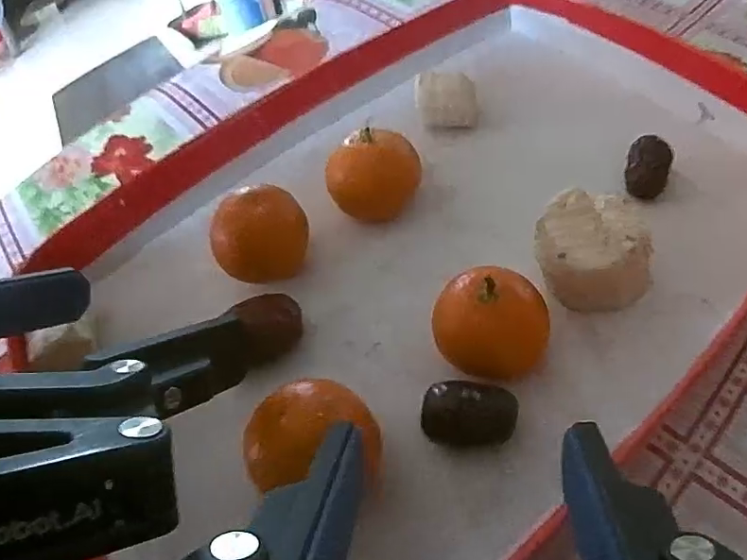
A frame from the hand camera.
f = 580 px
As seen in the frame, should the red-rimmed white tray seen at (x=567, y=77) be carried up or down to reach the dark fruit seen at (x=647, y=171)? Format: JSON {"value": "down"}
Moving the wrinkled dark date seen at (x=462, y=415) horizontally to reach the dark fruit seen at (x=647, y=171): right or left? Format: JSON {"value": "right"}
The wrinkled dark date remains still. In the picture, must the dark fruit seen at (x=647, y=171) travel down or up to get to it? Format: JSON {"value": "down"}
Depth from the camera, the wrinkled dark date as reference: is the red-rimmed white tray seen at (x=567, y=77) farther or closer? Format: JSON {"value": "farther"}
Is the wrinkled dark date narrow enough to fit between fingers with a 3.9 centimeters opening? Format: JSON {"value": true}
